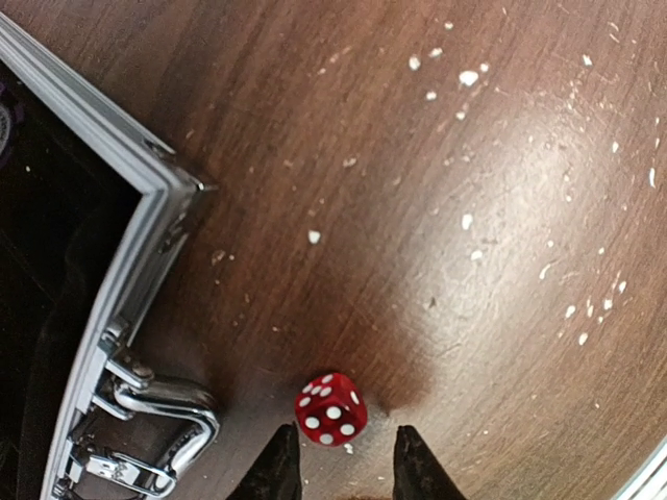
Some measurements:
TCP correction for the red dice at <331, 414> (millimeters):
4 to the left and 11 up
